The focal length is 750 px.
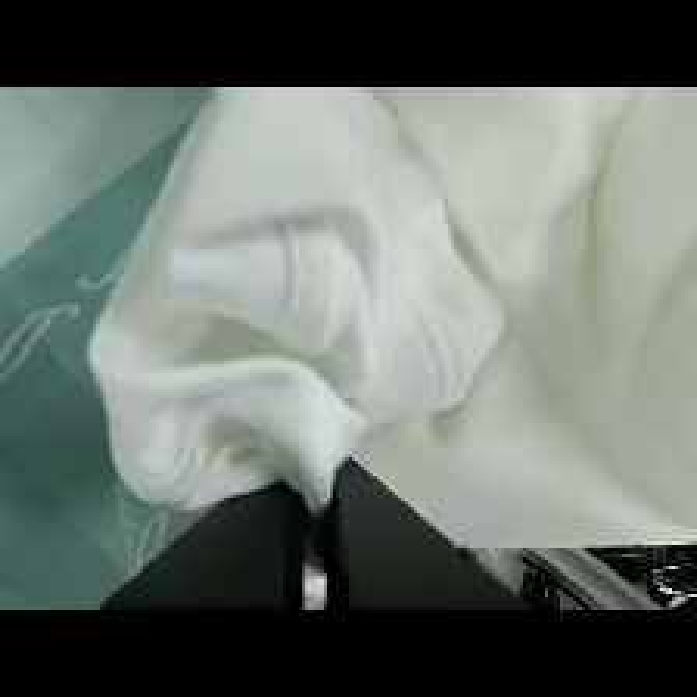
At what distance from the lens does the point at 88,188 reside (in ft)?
0.493

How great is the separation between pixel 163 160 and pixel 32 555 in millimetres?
114

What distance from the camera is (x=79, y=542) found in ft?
0.703

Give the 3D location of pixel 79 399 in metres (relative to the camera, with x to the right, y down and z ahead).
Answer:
(-0.060, 0.010, 0.182)

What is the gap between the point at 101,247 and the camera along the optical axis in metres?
0.162

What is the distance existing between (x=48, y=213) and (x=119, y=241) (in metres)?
0.020

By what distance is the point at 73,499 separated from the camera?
7.93 inches

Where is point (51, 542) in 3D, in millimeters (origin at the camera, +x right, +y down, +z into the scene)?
(-75, 50, 205)

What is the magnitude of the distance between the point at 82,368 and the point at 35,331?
0.064ft

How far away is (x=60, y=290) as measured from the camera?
160mm

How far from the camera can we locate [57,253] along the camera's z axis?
154 millimetres

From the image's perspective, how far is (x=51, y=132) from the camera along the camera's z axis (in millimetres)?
138

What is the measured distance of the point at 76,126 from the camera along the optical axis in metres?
0.141

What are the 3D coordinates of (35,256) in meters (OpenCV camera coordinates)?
(-0.058, -0.021, 0.151)

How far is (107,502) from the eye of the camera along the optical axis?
21.3 cm
